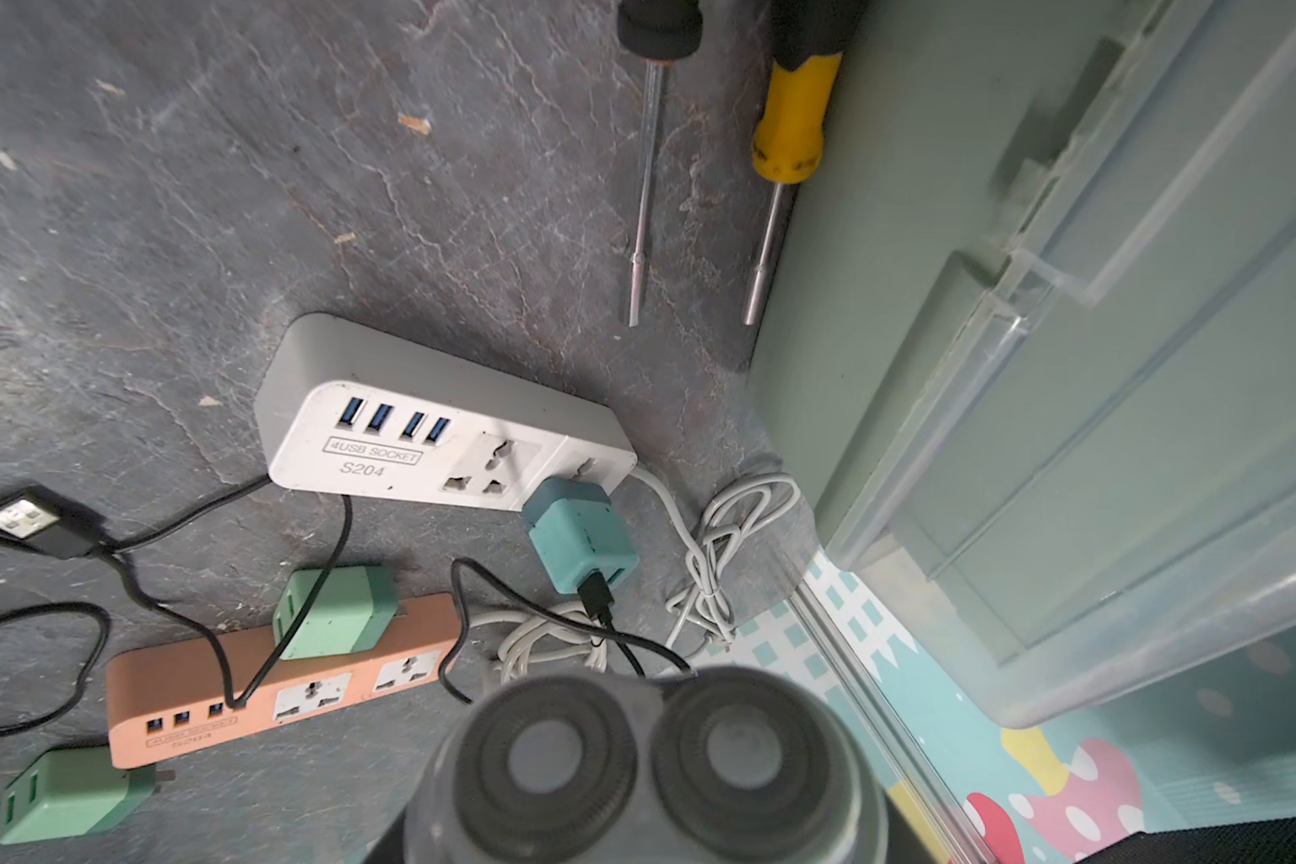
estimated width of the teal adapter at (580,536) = 42 millimetres
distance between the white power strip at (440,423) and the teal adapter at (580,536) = 76 millimetres
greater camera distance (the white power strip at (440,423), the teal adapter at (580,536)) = The teal adapter
